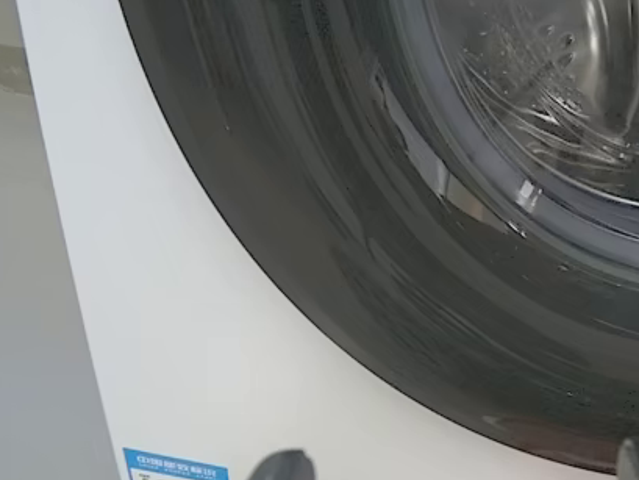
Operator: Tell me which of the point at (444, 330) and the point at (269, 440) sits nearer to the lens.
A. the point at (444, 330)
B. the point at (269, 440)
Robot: A
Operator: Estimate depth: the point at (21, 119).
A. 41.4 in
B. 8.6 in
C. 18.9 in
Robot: A
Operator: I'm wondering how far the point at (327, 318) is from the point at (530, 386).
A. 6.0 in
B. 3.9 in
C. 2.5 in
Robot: B
